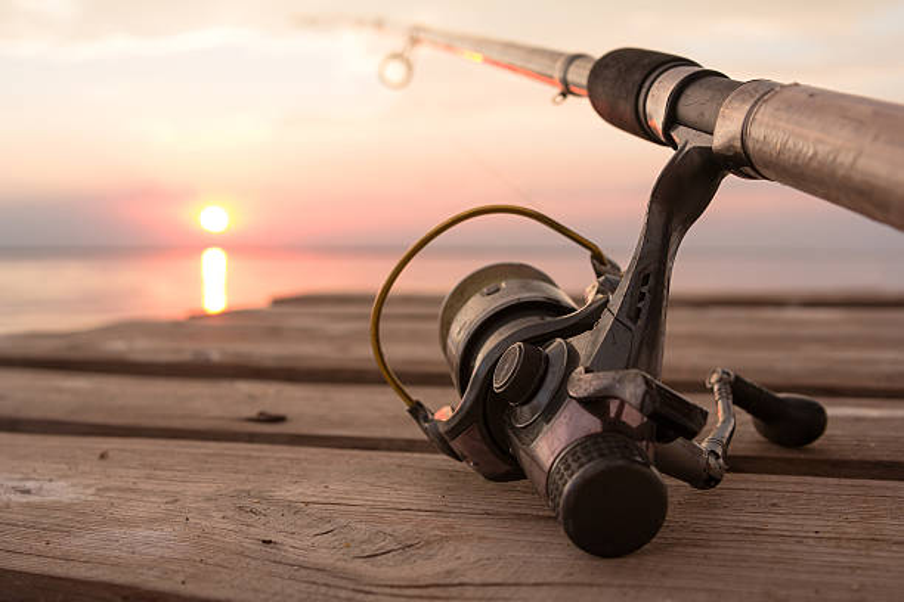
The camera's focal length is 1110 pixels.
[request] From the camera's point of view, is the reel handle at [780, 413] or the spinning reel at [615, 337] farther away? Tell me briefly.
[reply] The reel handle is the farther one.
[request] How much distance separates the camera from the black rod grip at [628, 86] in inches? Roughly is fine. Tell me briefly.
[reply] It's roughly 14 inches from the lens.
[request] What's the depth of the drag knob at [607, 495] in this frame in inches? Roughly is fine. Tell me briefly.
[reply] Roughly 11 inches.
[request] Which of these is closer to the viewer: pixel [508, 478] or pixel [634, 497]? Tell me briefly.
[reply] Pixel [634, 497] is in front.
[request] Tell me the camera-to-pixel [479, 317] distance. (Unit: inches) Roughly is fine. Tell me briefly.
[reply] 14 inches or so.
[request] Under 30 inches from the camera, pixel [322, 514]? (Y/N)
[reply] Y
